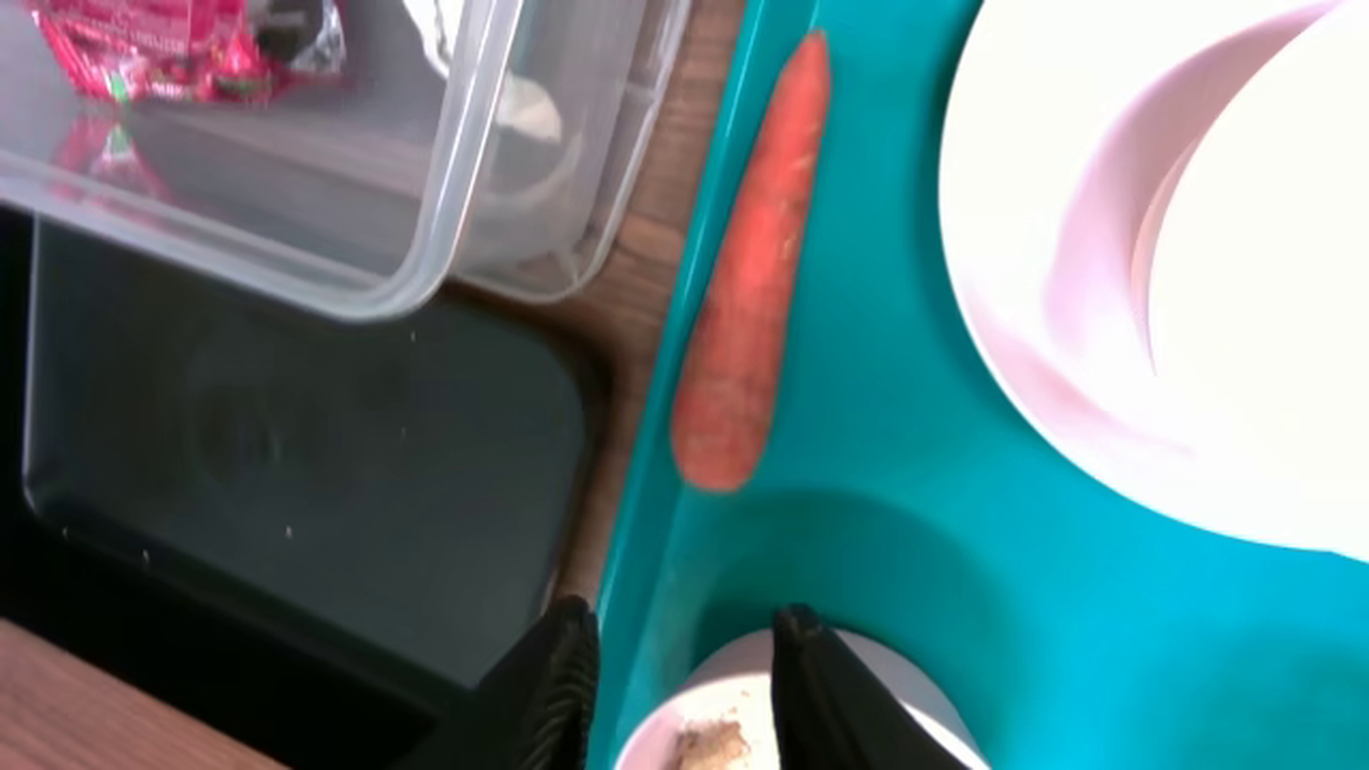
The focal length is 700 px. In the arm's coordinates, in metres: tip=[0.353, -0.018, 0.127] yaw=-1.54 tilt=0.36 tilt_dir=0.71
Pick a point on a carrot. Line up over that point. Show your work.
Carrot: at (730, 375)
Where the gripper would land: (772, 436)
Gap right in the picture ≈ -0.011 m
Gap up in the picture ≈ 0.019 m
Picture right, in the arm's axes = (cos(yaw), sin(yaw)) = (cos(-1.54), sin(-1.54)) = (0.031, -1.000)
Picture up, in the arm's axes = (-sin(yaw), cos(yaw)) = (1.000, 0.031)
Move = gap right · picture right + gap up · picture up = -0.011 · (0.031, -1.000) + 0.019 · (1.000, 0.031) = (0.019, 0.012) m
Target = tip + move = (0.353, -0.018) + (0.019, 0.012) = (0.372, -0.006) m
Length of the move = √(0.019² + 0.012²) = 0.022 m
Lined up before moving (within 0.02 m)? 0.022 ≥ 0.02, so no
